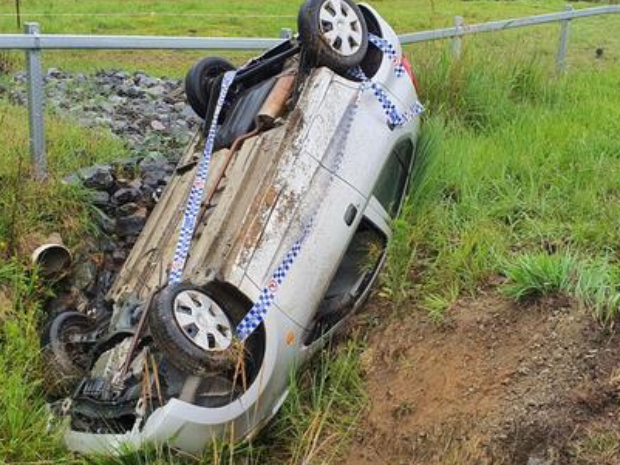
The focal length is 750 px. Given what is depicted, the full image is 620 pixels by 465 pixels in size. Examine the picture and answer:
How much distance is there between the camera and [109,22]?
881 inches

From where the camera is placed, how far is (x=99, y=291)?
14.6 feet

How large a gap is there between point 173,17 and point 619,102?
2003 centimetres

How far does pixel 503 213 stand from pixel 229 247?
5.94 ft

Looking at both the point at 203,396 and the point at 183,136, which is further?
the point at 183,136

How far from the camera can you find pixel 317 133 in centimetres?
399

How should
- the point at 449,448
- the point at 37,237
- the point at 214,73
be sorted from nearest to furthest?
the point at 449,448, the point at 37,237, the point at 214,73

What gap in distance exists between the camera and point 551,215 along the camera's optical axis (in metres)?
4.48

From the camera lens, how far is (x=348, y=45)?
4.42 meters

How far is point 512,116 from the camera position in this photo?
21.3 feet

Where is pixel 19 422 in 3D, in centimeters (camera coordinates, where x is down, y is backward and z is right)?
(81, -314, -124)

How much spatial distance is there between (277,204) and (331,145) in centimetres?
51

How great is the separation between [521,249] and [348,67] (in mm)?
1420

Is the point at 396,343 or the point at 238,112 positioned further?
the point at 238,112

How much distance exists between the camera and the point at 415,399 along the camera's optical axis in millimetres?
3442

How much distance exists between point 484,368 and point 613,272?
30.5 inches

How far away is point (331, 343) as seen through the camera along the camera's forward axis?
3983 millimetres

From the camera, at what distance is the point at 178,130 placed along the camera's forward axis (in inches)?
259

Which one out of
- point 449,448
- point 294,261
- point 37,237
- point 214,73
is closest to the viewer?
point 449,448

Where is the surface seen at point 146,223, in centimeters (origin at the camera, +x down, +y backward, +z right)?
(-6, -466, -103)

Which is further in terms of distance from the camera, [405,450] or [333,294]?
[333,294]

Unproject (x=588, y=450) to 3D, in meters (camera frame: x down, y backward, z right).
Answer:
(0.77, -2.67, 0.98)

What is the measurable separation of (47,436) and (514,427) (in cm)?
195
